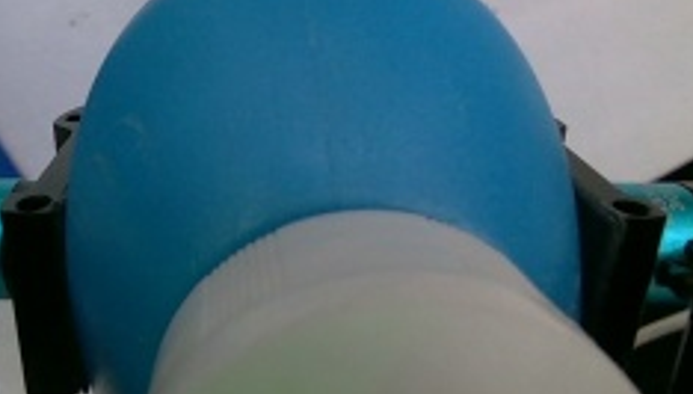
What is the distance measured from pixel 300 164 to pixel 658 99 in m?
0.321

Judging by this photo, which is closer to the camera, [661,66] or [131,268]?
[131,268]

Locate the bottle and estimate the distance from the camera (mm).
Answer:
(315, 179), 71 mm

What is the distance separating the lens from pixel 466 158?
79mm

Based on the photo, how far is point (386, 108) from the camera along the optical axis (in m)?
0.076

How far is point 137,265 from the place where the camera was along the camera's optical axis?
2.87 inches

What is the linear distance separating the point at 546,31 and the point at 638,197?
0.818ft

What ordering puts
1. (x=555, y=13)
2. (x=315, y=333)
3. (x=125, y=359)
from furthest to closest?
(x=555, y=13) > (x=125, y=359) > (x=315, y=333)

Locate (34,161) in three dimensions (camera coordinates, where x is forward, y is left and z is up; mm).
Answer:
(303, 156, 17)

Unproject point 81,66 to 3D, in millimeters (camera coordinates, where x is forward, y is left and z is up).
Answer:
(292, 128, 63)

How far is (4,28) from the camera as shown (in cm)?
28.0

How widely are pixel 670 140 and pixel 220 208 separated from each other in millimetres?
336

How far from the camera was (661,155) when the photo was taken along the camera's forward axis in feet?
1.167

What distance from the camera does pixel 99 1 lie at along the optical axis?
0.284 m

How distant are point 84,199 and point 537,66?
29.0 cm

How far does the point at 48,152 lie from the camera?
303mm

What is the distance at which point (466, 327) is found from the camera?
5.4 cm
